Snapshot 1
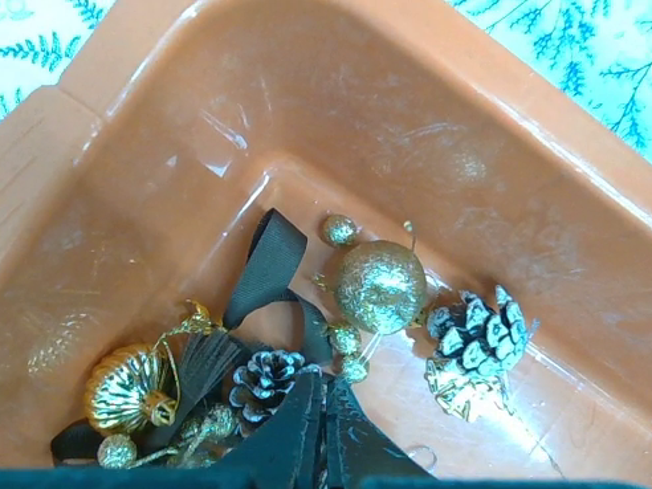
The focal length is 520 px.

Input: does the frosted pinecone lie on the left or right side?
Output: Right
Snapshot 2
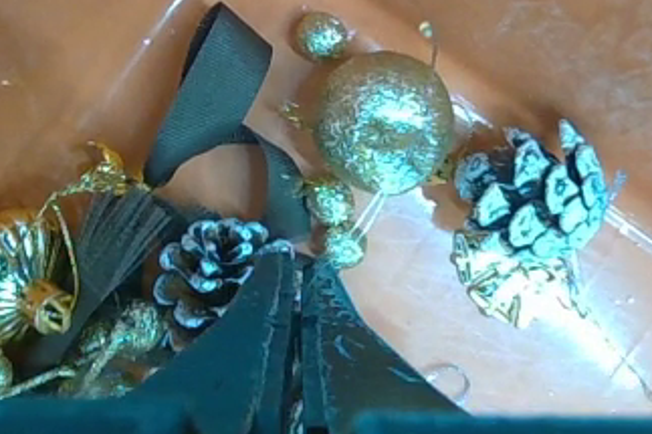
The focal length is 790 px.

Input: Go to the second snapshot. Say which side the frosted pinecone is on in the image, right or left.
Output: Right
